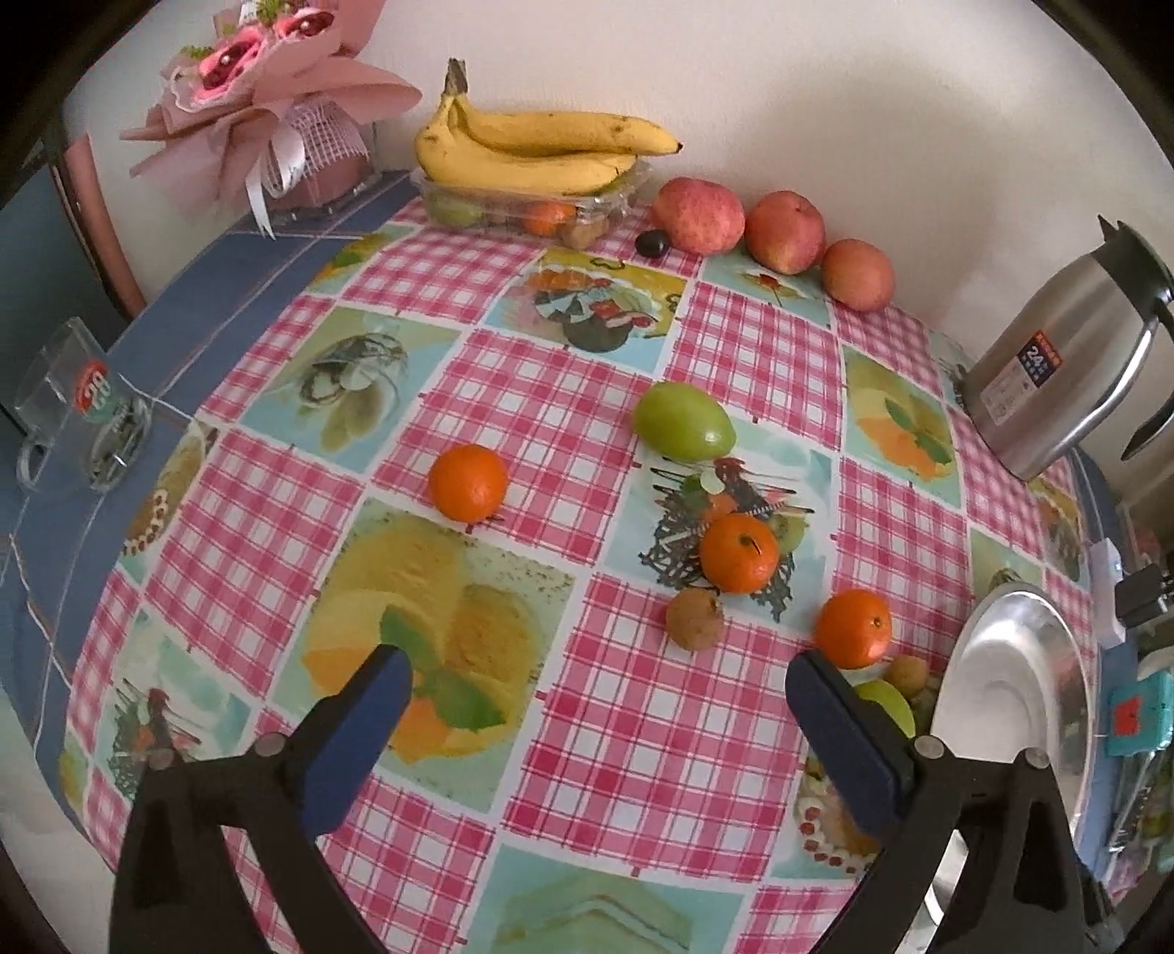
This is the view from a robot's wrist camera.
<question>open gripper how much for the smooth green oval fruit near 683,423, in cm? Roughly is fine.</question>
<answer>About 5 centimeters, judging by the image.</answer>
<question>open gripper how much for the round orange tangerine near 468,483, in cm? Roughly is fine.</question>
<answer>About 4 centimeters, judging by the image.</answer>
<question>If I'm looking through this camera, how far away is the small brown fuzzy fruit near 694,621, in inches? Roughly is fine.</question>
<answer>Approximately 7 inches.</answer>
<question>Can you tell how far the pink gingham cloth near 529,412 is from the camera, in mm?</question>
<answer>About 239 millimeters from the camera.</answer>
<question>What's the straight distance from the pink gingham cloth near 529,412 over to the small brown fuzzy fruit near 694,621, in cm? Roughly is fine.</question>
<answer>Roughly 14 centimeters.</answer>
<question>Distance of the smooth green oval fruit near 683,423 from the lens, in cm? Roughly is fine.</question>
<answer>21 centimeters.</answer>
